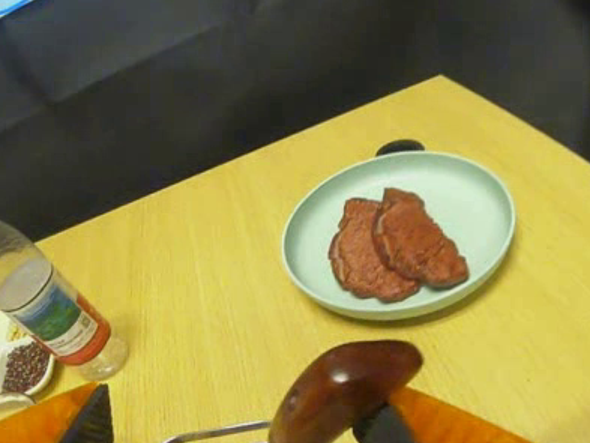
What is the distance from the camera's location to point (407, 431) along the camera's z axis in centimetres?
11.5

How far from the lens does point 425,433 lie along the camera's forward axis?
0.372 feet

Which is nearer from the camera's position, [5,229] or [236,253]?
[5,229]

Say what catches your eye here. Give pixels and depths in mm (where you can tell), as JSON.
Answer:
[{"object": "wooden spoon", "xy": [313, 425]}, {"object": "bottle", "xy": [33, 298], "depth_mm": 328}]

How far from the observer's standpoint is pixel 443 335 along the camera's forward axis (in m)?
0.33

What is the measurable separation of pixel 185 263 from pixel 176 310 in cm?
7.2

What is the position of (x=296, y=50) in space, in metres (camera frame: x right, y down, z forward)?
(0.008, -0.294, 0.696)

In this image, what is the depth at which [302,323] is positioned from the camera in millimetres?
383

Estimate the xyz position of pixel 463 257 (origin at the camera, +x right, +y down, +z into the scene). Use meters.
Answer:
(0.129, 0.032, 0.353)

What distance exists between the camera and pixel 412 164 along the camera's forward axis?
0.45 meters

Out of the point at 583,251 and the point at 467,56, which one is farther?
the point at 467,56

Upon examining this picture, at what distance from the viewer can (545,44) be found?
625 millimetres

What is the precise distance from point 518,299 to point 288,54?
1.772ft

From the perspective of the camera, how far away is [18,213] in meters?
0.74

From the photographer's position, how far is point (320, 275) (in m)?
0.41

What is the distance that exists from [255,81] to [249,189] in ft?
0.79

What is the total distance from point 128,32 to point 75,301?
48.0 centimetres

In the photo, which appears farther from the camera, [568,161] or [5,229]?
[568,161]
